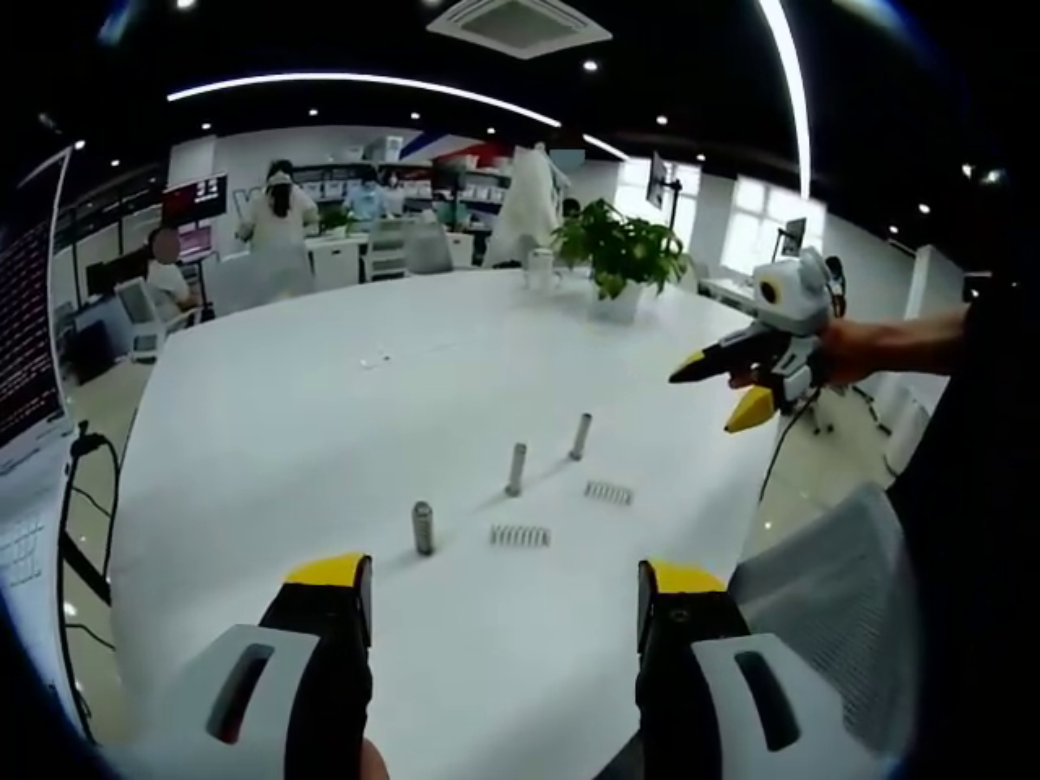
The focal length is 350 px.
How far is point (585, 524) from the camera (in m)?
0.314
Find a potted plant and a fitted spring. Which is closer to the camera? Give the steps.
Potted plant: at (629, 252), depth: about 78.6 cm
Fitted spring: at (504, 535), depth: about 29.5 cm
Depths: 29.5 < 78.6
Answer: fitted spring
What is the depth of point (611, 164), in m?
4.941
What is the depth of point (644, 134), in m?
3.916
